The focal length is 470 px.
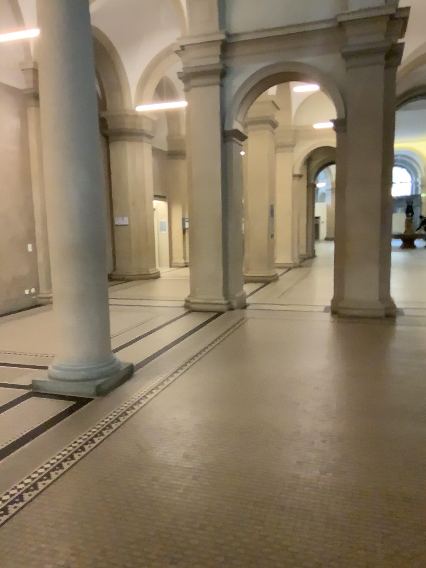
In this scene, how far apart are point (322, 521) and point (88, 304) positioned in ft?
9.35

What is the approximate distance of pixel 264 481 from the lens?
2.80 metres

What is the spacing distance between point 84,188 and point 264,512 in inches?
123

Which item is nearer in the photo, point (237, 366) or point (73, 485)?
point (73, 485)

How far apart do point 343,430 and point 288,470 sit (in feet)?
2.40

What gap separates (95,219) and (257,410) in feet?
7.44

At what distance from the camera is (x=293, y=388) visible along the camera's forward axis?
432 centimetres

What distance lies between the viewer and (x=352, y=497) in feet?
8.64

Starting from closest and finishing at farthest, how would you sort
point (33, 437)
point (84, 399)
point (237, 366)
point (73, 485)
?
point (73, 485), point (33, 437), point (84, 399), point (237, 366)

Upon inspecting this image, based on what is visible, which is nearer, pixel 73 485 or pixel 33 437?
pixel 73 485

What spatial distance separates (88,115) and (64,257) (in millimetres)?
1333

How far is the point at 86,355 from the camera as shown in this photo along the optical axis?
453cm

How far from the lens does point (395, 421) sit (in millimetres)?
3574

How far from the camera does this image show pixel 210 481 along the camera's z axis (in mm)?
2812

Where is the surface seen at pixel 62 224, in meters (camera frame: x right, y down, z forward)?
(-1.41, -0.50, 4.37)

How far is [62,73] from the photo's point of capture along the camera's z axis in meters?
4.22

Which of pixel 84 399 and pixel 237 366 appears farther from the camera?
pixel 237 366

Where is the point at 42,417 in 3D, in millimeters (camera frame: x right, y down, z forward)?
(-1383, 1134, 3791)

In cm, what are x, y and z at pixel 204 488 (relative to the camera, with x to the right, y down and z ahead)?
(-5, 124, 274)

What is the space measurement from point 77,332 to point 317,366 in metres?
2.47

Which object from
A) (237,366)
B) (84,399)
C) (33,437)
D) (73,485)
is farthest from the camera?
(237,366)

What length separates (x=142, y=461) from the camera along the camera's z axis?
306 centimetres

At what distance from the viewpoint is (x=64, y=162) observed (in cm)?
428
